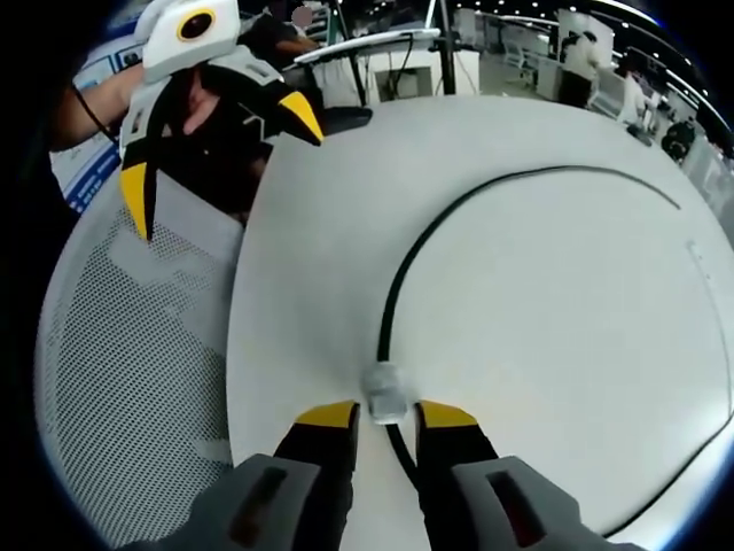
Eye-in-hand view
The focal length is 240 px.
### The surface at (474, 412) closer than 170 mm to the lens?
yes

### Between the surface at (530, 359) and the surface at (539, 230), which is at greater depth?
the surface at (539, 230)

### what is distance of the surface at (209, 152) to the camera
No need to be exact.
433 mm

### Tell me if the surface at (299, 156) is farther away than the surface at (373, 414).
yes

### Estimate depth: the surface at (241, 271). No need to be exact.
196 mm

